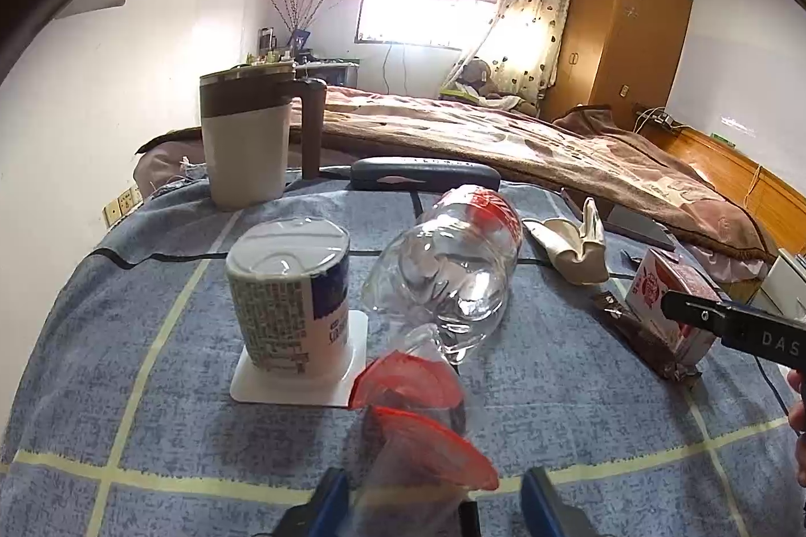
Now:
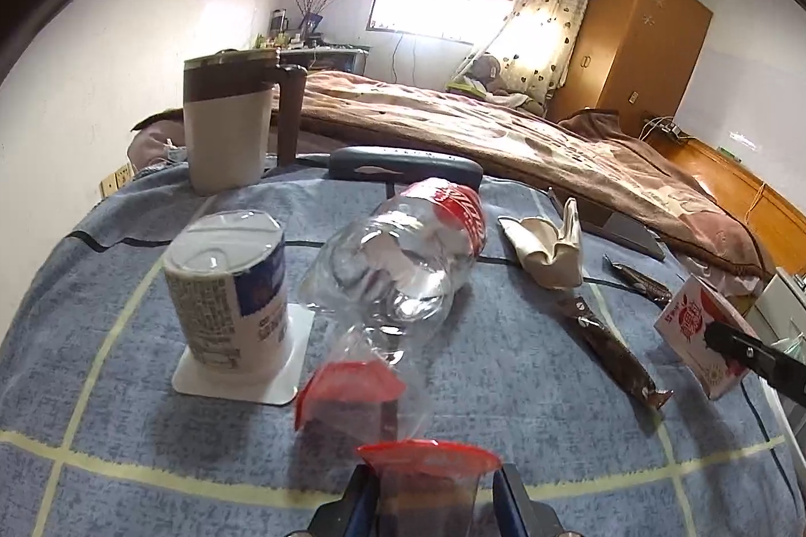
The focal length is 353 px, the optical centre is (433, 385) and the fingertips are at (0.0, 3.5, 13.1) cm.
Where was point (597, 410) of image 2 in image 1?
[637, 393]
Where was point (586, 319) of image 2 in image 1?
[617, 311]
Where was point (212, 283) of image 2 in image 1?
[288, 285]
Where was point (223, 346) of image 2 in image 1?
[293, 350]
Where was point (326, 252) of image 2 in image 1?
[389, 257]
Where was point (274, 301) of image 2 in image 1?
[343, 304]
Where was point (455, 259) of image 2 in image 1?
[505, 261]
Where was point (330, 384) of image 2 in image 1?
[397, 384]
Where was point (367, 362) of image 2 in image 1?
[432, 361]
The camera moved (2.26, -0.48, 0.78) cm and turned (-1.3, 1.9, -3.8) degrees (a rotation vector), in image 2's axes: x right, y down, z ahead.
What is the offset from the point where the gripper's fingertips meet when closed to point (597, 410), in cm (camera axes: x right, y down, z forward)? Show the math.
Match in image 1: (637, 393)
Lens distortion: too large to triangulate
Estimated depth ≈ 17.1 cm
Right of the camera ≈ 8.6 cm
Down from the camera ≈ 1.3 cm
From the fingertips = (right, down, depth) − fingertips = (8.6, 1.3, 17.1) − (0.0, 3.5, 13.1) = (8.6, -2.2, 4.0) cm
Would the fingertips close on that exact spot? no
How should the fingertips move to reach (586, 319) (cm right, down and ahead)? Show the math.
Match in image 1: (617, 311)
Lens distortion: too large to triangulate
Estimated depth ≈ 20.0 cm
Right of the camera ≈ 9.4 cm
Down from the camera ≈ -4.1 cm
From the fingertips = (right, down, depth) − fingertips = (9.4, -4.1, 20.0) − (0.0, 3.5, 13.1) = (9.4, -7.6, 6.9) cm
Would the fingertips close on that exact spot? no
